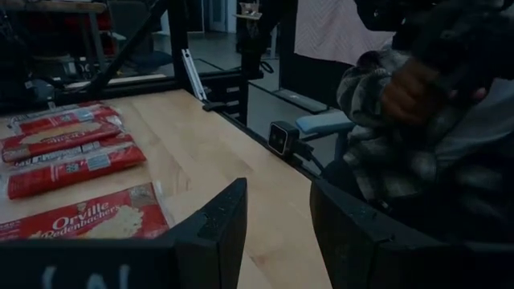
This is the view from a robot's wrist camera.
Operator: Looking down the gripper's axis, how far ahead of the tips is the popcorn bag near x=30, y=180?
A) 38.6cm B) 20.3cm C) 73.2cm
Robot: B
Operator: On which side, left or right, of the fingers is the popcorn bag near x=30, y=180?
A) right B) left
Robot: B
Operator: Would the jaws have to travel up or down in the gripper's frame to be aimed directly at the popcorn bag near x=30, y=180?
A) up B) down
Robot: B
